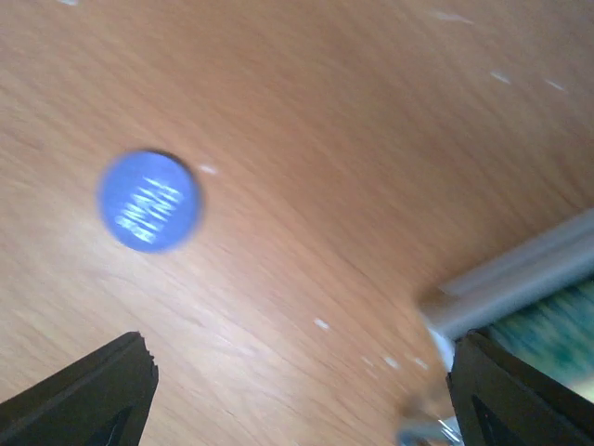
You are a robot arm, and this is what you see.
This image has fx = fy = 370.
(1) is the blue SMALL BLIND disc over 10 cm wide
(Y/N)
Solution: N
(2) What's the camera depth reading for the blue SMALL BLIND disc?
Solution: Approx. 16.7 cm
